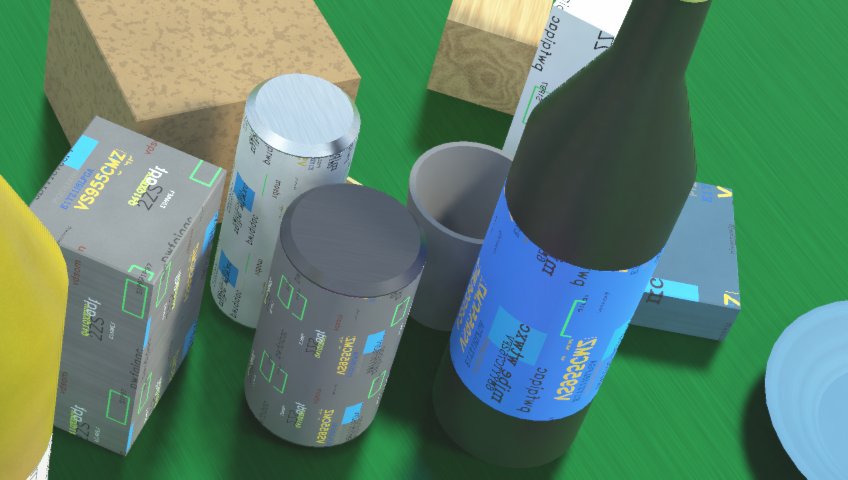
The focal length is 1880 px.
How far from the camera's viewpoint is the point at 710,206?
102.2 cm

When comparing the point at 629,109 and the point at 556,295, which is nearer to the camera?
the point at 629,109

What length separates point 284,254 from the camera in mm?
818

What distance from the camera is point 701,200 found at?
1.023 m

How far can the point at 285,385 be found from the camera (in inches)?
34.02

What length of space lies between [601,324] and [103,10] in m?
0.297

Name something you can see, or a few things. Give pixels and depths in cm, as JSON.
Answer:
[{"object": "cube", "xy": [489, 50], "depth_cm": 104.8}, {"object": "box", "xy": [126, 274], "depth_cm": 78.0}]

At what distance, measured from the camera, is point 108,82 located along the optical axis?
2.990ft

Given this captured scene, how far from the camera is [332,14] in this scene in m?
1.102

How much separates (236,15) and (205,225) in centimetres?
15.7

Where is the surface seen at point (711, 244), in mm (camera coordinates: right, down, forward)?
(153, 2, 1003)

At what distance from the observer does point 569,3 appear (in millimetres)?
895

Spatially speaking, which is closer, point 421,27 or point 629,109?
point 629,109

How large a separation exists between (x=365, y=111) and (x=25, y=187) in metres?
0.199

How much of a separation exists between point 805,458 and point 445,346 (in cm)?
18.8

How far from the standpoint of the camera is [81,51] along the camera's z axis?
939mm

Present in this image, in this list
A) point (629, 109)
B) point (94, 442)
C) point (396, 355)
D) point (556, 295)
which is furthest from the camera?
point (396, 355)

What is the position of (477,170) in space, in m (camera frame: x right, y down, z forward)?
(0.027, -0.035, 0.949)
